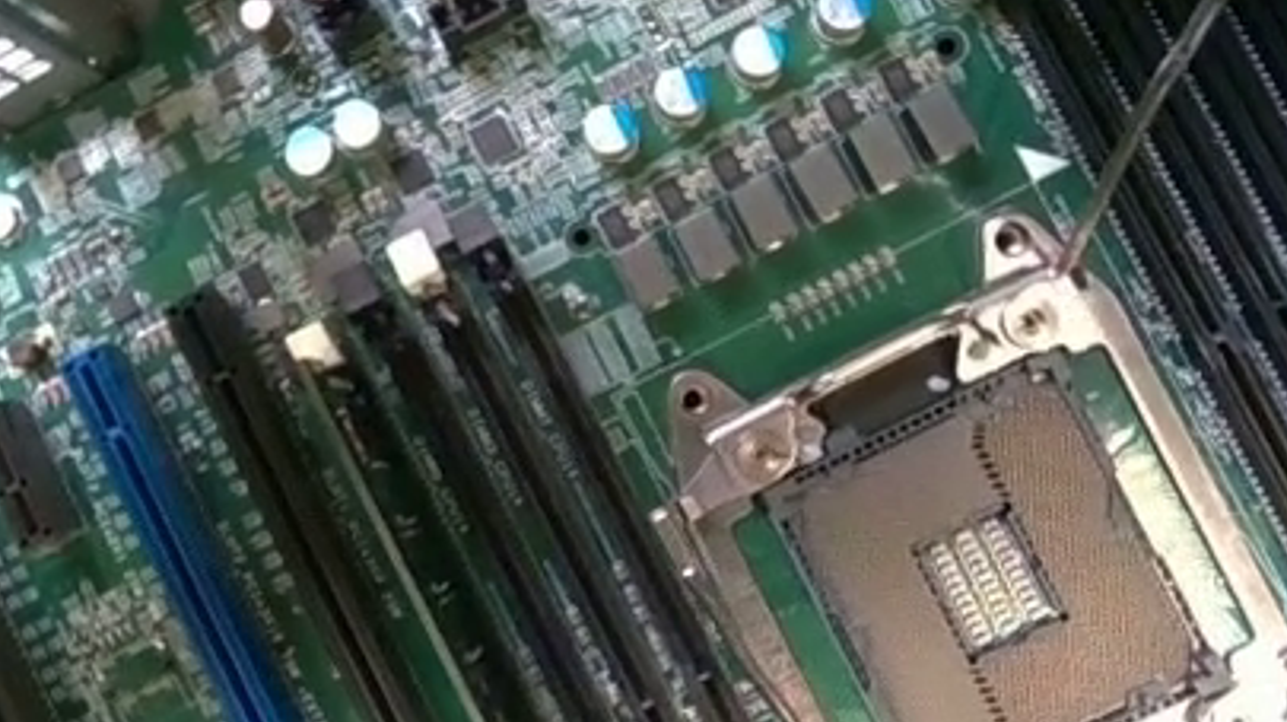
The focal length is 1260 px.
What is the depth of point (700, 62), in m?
0.207
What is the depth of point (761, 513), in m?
0.206
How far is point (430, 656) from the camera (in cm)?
21.2
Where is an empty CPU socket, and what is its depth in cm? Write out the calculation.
Position in the image: (1008, 599)
Opposite edges: (854, 653), (1132, 513)
Span in pixels = √((1132 − 854)² + (653 − 513)²) = 311 px
Real span ≈ 4.9 cm
Depth = focal length × real span ÷ span in pixels = 1260 × 4.9 ÷ 311 = 19.9 cm
